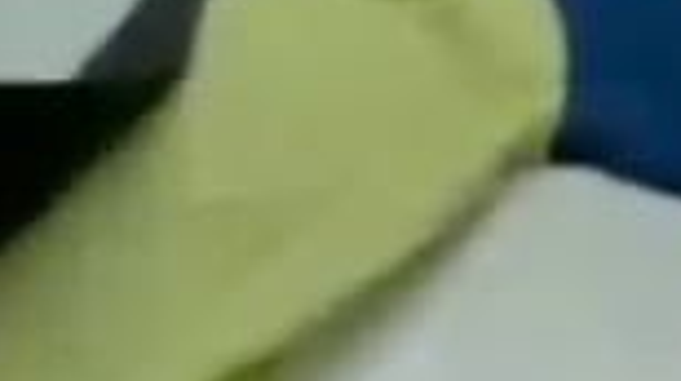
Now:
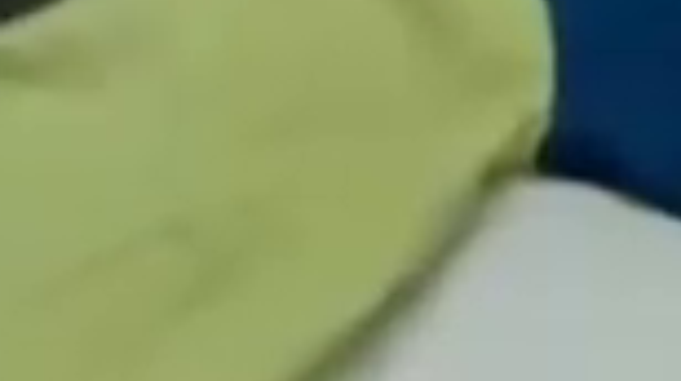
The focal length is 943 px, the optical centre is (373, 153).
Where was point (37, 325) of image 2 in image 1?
[109, 292]
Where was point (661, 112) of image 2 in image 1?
[657, 107]
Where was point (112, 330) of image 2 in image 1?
[179, 291]
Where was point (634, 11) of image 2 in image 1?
[638, 29]
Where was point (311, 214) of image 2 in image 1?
[358, 191]
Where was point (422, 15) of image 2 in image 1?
[458, 36]
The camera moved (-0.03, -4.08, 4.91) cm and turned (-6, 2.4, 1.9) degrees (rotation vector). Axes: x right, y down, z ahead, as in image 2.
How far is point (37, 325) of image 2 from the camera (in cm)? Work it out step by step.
Same point in image 1: (109, 292)
Lens distortion: too large to triangulate
Depth by eye ≈ 32.2 cm
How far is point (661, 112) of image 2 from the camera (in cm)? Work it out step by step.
Same point in image 1: (657, 107)
Lens distortion: too large to triangulate
Depth by eye ≈ 27.0 cm
